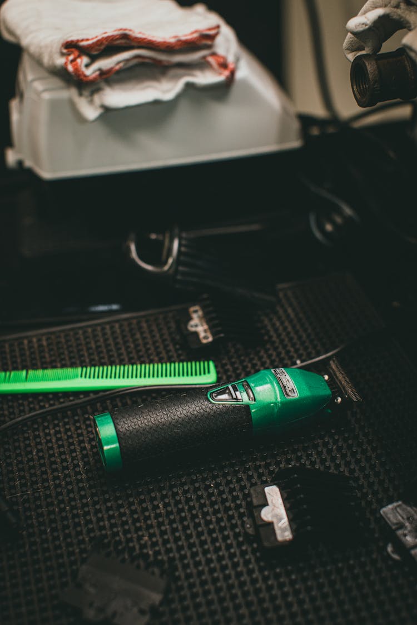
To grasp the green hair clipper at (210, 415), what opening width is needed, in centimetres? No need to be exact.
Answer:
4 centimetres
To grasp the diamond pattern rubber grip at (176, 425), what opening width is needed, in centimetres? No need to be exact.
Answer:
4 centimetres
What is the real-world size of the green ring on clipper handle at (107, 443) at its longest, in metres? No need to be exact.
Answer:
0.04 metres
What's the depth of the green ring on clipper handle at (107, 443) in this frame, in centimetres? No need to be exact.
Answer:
53 centimetres
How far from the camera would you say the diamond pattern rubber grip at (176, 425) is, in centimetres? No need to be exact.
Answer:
54 centimetres
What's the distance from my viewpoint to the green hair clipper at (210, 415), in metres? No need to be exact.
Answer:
0.54 metres
